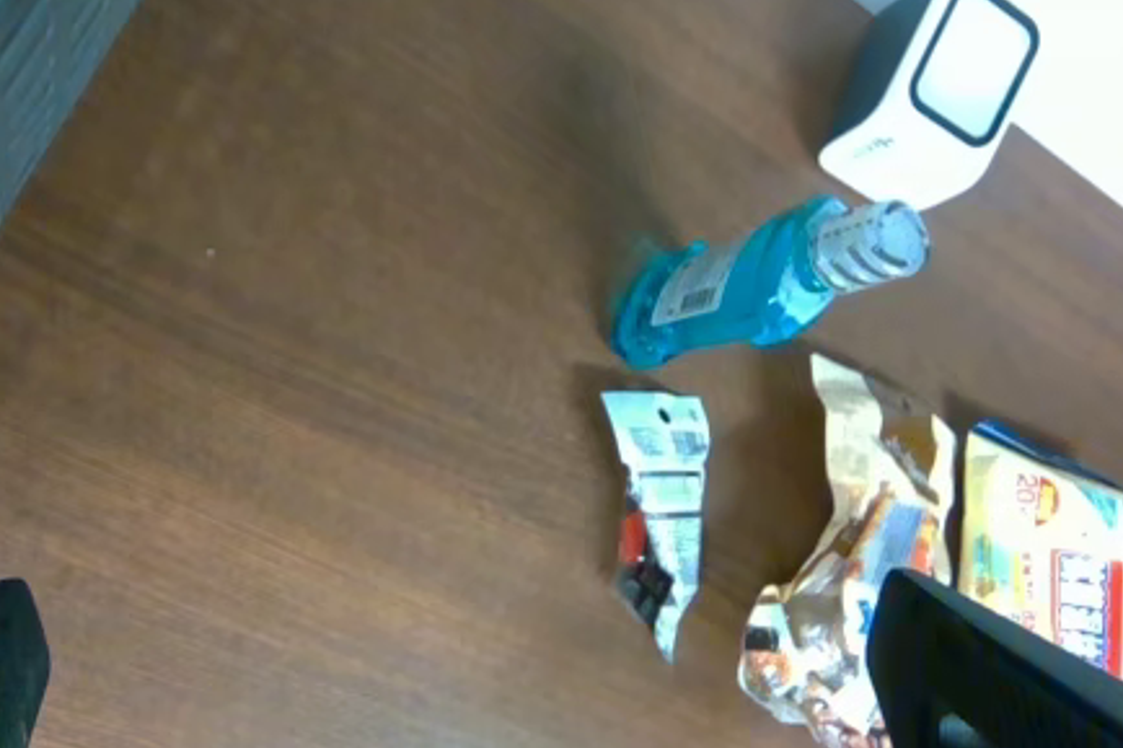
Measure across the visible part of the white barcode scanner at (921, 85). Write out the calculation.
True span ≈ 9.7 cm
Edges: (856, 59), (1008, 120)
Apparent span = √((1008 - 856)² + (120 - 59)²) = 164 px
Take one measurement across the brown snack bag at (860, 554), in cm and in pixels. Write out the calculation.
True span ≈ 20.5 cm
Edges: (816, 738), (900, 394)
Apparent span = √((900 - 816)² + (738 - 394)²) = 354 px
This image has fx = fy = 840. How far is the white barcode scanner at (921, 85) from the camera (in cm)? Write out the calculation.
Depth = focal length · true span / apparent span = 840 · 9.7 / 164 = 49.7 cm
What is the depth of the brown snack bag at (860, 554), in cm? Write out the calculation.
Depth = focal length · true span / apparent span = 840 · 20.5 / 354 = 48.6 cm
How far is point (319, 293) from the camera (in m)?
0.413
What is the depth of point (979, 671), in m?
0.076
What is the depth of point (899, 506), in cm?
46.5
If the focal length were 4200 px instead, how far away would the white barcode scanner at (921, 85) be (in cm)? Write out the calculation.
Depth = focal length · true span / apparent span = 4200 · 9.7 / 164 = 248.4 cm
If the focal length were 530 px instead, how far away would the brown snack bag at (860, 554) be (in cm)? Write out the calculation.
Depth = focal length · true span / apparent span = 530 · 20.5 / 354 = 30.7 cm
